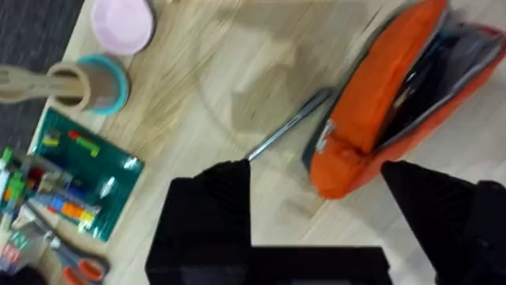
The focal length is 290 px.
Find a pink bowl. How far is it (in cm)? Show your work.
Position in the image: (122, 19)
Opposite edges: (92, 27), (155, 27)
Size in the image = 155 - 92 = 63 px
Actual size ≈ 8.2 cm
Distance = focal length × actual size / size in the image = 290 × 8.2 / 63 = 37.7 cm
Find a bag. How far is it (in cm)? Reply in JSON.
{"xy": [379, 103], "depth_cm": 25.8}
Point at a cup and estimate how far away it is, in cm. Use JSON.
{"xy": [87, 83], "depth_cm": 32.4}
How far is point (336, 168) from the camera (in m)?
0.292
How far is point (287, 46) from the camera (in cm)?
34.7
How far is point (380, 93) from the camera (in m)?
0.257
